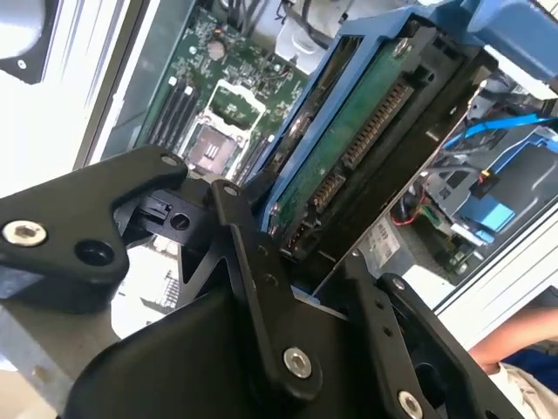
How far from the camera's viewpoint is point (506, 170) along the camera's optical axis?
402 mm

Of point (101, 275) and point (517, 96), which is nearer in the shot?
point (101, 275)

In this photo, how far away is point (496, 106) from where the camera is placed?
34.2 cm

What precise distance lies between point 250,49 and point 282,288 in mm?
387

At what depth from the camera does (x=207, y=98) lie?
42.8cm

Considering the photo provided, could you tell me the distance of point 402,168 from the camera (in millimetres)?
93

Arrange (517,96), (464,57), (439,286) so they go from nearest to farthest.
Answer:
(464,57), (517,96), (439,286)

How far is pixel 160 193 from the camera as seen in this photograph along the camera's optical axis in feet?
0.310

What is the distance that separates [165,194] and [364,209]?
5.6 centimetres

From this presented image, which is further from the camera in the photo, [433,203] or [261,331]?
[433,203]

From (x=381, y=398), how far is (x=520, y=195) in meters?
0.393

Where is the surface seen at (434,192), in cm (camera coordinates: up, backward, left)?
(2.3, -39.5, -17.9)

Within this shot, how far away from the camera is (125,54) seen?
27.0 centimetres

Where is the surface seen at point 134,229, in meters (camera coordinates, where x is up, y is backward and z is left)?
(-0.005, -0.099, 0.042)

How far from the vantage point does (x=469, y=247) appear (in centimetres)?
38.6

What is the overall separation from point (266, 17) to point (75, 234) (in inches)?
16.02

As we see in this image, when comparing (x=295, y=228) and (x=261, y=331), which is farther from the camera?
(x=295, y=228)

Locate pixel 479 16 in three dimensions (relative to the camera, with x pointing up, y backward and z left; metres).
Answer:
(0.041, -0.071, -0.042)

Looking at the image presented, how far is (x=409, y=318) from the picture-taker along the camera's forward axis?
0.105 meters

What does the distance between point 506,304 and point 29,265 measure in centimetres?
44.6

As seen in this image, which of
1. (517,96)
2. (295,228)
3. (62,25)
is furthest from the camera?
(62,25)

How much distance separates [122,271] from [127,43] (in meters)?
0.260

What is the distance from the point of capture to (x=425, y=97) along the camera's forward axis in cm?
8.7
